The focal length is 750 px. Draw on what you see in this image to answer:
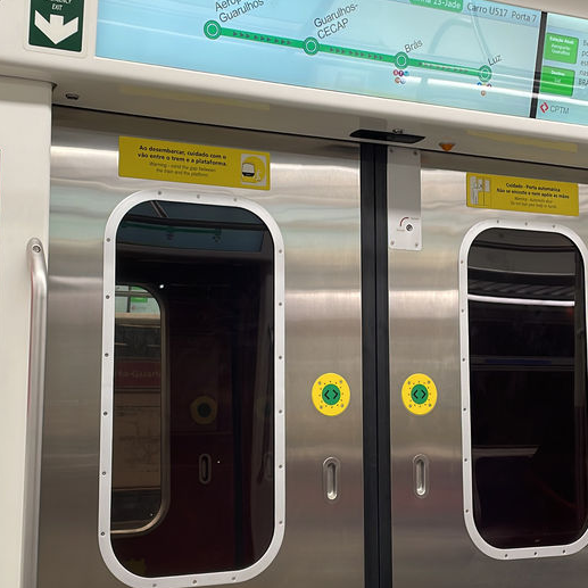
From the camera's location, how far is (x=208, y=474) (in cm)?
242

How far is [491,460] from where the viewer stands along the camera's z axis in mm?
2775

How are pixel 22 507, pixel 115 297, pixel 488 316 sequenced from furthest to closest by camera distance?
1. pixel 488 316
2. pixel 115 297
3. pixel 22 507

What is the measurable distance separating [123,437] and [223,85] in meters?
1.10

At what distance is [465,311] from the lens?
279cm

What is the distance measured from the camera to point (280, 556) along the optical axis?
246 cm

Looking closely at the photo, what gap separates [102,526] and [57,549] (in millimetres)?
143

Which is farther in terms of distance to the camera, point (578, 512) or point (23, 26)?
point (578, 512)

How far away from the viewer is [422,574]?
8.63 ft

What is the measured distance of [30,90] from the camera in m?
2.08

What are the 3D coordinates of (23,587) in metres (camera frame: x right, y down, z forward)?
(-0.67, 0.73, 1.86)

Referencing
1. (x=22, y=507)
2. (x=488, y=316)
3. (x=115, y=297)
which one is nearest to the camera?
(x=22, y=507)

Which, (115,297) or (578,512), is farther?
(578,512)

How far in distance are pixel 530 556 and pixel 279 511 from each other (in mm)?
1029

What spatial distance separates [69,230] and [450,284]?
1.36 metres

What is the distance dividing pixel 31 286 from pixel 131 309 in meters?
0.44

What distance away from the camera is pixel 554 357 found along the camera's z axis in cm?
292

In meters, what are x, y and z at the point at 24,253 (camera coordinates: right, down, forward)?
(-0.72, -0.11, 2.03)

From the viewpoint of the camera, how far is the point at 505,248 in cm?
289

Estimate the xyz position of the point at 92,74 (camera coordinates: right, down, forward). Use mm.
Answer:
(-549, -599, 2072)

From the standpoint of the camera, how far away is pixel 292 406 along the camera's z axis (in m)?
2.52

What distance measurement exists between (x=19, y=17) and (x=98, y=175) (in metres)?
0.54

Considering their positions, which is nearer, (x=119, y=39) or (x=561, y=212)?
(x=119, y=39)
